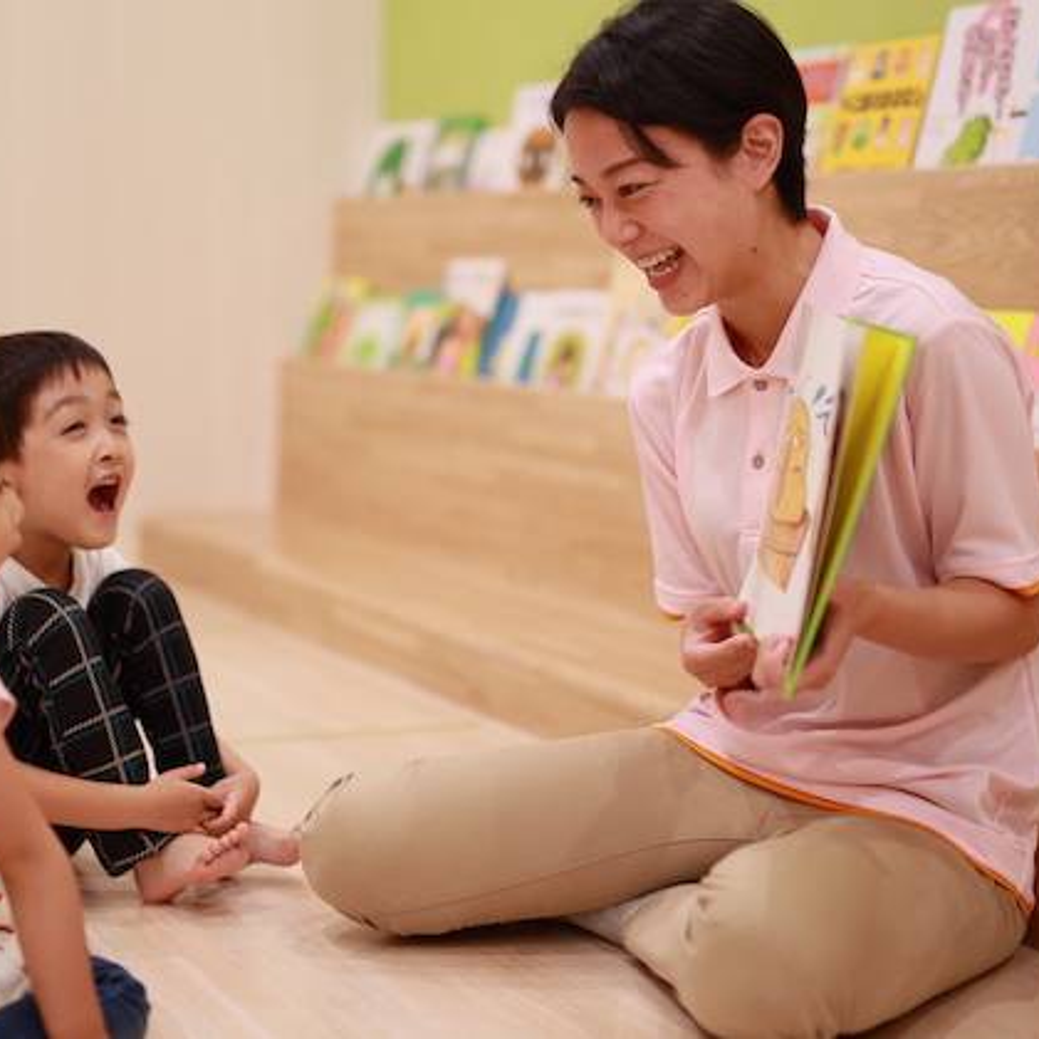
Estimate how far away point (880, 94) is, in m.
2.812
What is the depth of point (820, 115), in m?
2.943
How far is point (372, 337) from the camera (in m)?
4.109
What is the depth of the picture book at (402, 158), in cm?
427.7
